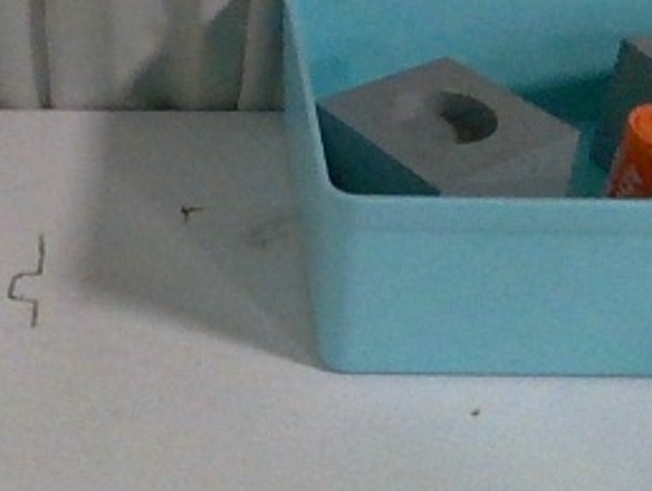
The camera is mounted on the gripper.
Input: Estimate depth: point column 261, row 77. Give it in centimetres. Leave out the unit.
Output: 62.8
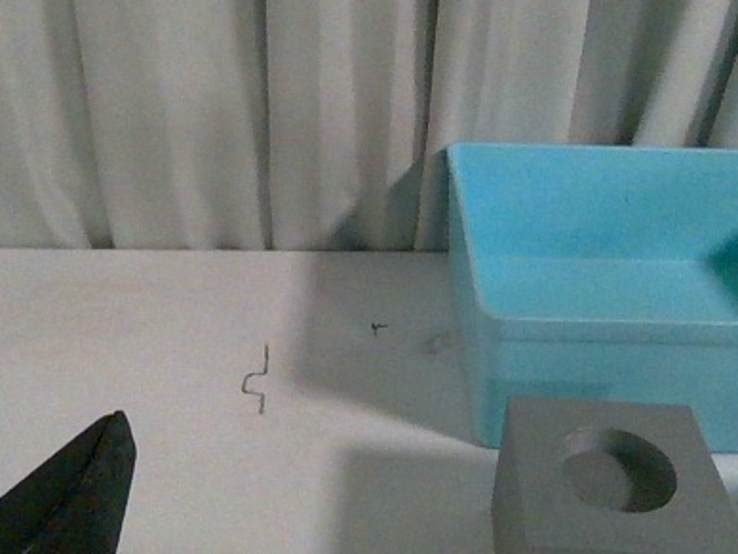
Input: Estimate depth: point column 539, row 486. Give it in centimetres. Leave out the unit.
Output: 32.7
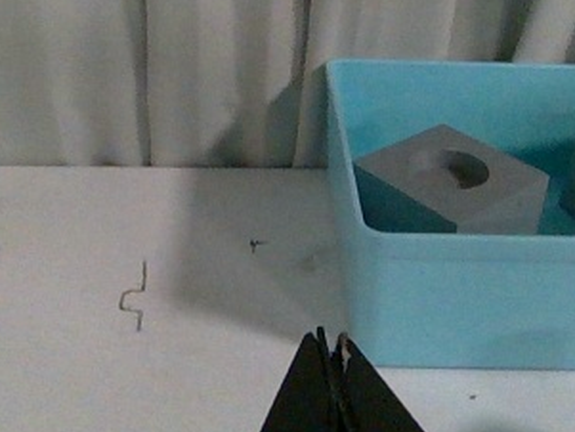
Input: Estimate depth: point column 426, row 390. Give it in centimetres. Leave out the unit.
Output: 45.6
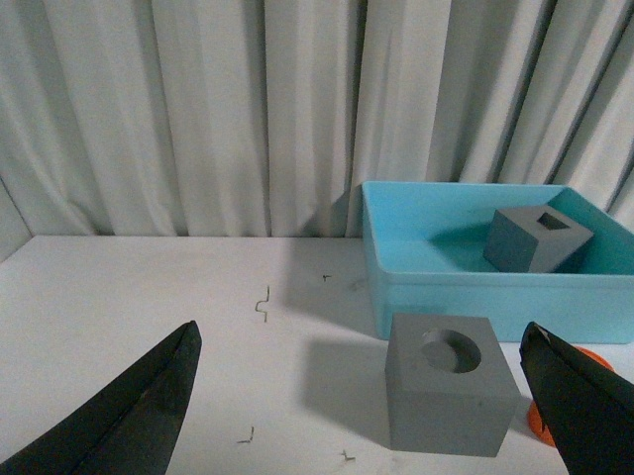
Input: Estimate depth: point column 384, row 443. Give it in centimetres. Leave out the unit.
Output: 34.9
